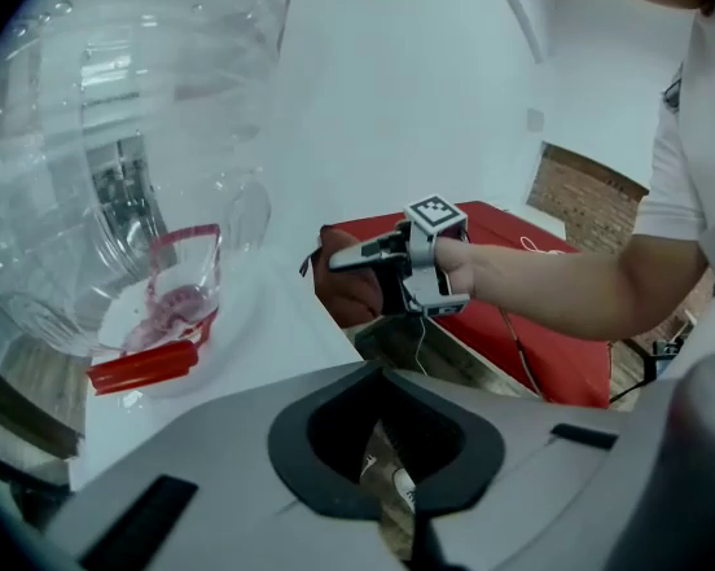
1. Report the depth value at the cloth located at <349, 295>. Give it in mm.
258
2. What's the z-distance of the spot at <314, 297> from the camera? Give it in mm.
219
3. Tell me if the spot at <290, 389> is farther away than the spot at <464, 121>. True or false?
false
